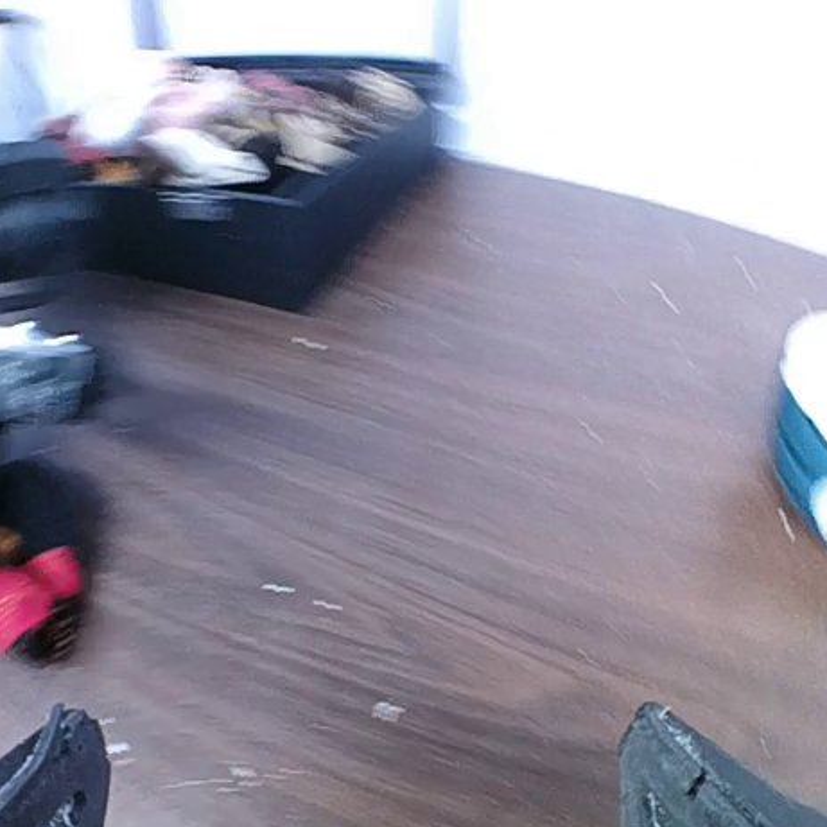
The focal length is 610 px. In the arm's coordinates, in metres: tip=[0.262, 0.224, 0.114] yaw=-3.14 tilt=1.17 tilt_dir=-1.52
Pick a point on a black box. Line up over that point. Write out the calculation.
Black box: pixel (264, 250)
Going straight down, the gripper lands at: (403, 819)
Offset right in the image ≈ -0.060 m
Offset up in the image ≈ 0.278 m
Image right, in the arm's axes = (cos(yaw), sin(yaw)) = (cos(-3.14), sin(-3.14)) = (-1.000, -0.002)
Image up, in the arm's axes = (-sin(yaw), cos(yaw)) = (0.002, -1.000)
Move = offset right × image right + offset up × image up = -0.060 × (-1.000, -0.002) + 0.278 × (0.002, -1.000) = (0.061, -0.278) m
New position = tip + move = (0.262, 0.224) + (0.061, -0.278) = (0.323, -0.054) m
Distance to move = √(0.061² + (-0.278)²) = 0.285 m
Already lined up (within 0.02 m)? 0.285 ≥ 0.02, so no
